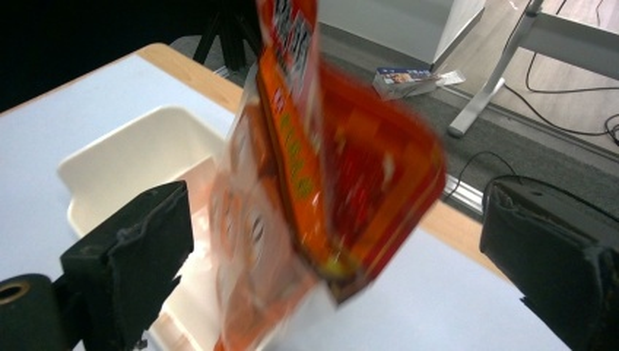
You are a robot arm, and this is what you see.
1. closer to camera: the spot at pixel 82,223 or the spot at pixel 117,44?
spot at pixel 82,223
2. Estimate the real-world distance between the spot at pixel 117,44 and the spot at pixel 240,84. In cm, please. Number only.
51.0
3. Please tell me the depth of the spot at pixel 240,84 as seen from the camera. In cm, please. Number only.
150.8
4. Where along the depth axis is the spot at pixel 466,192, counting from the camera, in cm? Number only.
116.7
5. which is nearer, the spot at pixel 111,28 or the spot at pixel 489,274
spot at pixel 489,274
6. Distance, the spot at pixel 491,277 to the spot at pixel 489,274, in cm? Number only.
0.3
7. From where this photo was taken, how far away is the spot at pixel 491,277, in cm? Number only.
31.9
